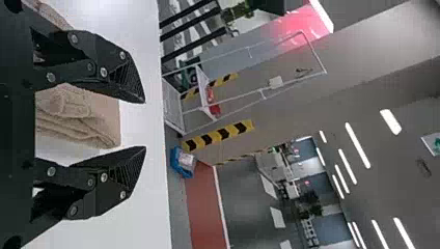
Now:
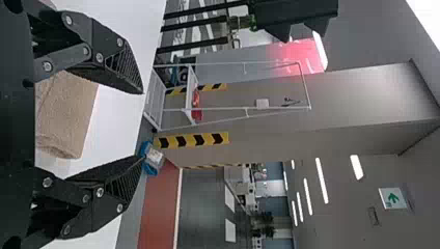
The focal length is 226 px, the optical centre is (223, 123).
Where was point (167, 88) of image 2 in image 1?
[181, 93]
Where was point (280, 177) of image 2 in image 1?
[314, 155]
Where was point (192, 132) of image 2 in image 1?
[215, 127]
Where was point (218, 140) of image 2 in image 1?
[242, 129]
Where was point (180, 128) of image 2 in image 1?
[202, 127]
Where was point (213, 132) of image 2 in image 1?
[235, 122]
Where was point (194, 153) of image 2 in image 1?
[222, 147]
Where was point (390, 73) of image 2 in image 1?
[402, 13]
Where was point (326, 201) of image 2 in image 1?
[368, 166]
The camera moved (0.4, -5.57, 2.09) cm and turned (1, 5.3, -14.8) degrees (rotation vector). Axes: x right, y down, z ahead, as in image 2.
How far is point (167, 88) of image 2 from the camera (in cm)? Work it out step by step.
Same point in image 1: (181, 93)
Lens distortion: small
With the camera's turn undone = (181, 93) rotated by (-1, -5.3, 14.8) degrees = (168, 84)
Disparity in y = 84 - 88 = -4 px, too small to triangulate
Depth: about 264.4 cm
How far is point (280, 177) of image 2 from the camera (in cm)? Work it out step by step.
Same point in image 1: (314, 155)
Lens distortion: small
With the camera's turn undone = (314, 155) rotated by (-1, -5.3, 14.8) degrees = (280, 177)
Disparity in x = 280 - 280 = 0 px, too small to triangulate
Depth: about 1335.8 cm
